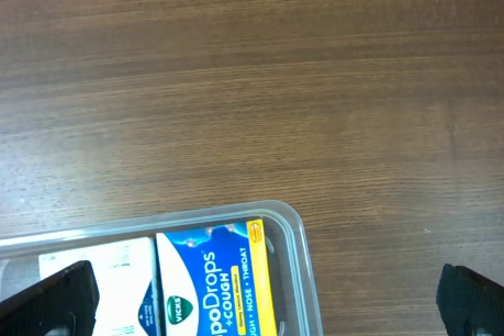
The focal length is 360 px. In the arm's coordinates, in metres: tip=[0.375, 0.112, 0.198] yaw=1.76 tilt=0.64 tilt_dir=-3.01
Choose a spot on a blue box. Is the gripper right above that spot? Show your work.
Blue box: at (208, 289)
Spot straight below the gripper: (267, 245)
Error right in the image ≈ -0.043 m
Error up in the image ≈ -0.031 m
Image right, in the arm's axes = (cos(yaw), sin(yaw)) = (cos(1.76), sin(1.76)) = (-0.188, 0.982)
Image up, in the arm's axes = (-sin(yaw), cos(yaw)) = (-0.982, -0.188)
Move = error right × image right + error up × image up = -0.043 × (-0.188, 0.982) + (-0.031) × (-0.982, -0.188) = (0.039, -0.036) m
New position = tip + move = (0.375, 0.112) + (0.039, -0.036) = (0.414, 0.076) m
Distance to move = √(0.039² + (-0.036)²) = 0.053 m
Lined up (within 0.02 m)? 0.053 ≥ 0.02, so no
